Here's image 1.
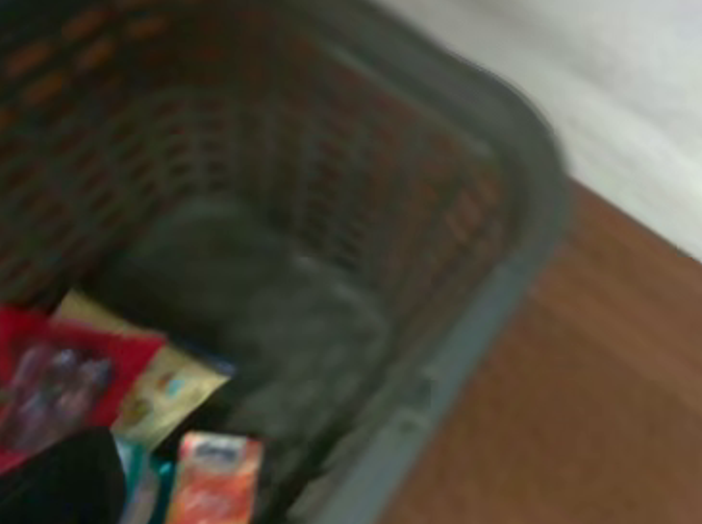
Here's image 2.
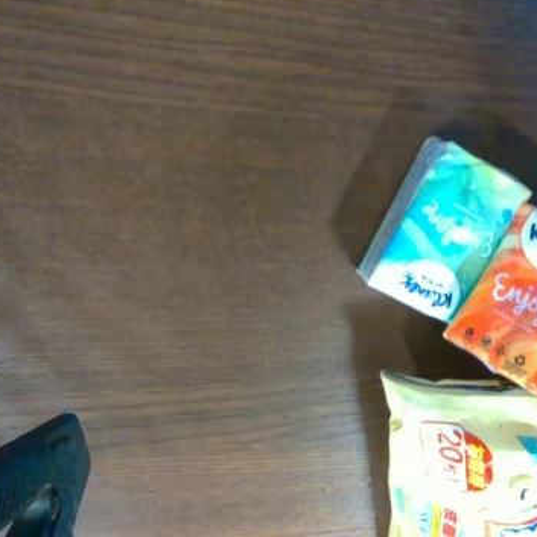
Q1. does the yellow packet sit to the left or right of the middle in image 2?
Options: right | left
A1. right

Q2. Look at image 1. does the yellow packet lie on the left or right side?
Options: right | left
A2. left

